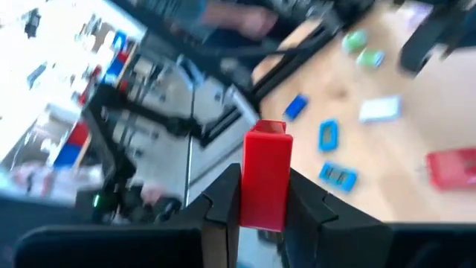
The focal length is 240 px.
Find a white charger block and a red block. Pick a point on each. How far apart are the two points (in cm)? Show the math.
White charger block: pixel (379, 109), depth ≈ 44.8 cm
Red block: pixel (268, 144), depth ≈ 8.1 cm
Offset in the image plane ≈ 26.0 cm
Depth offset = 44.8 - 8.1 = 36.7 cm
Straight-line distance = √(offset in the image plane² + depth offset²) = √(26.0² + 36.7²) = 45.0 cm
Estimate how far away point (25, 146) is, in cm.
383.5
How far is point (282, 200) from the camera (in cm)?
8.7
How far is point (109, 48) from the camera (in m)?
4.884
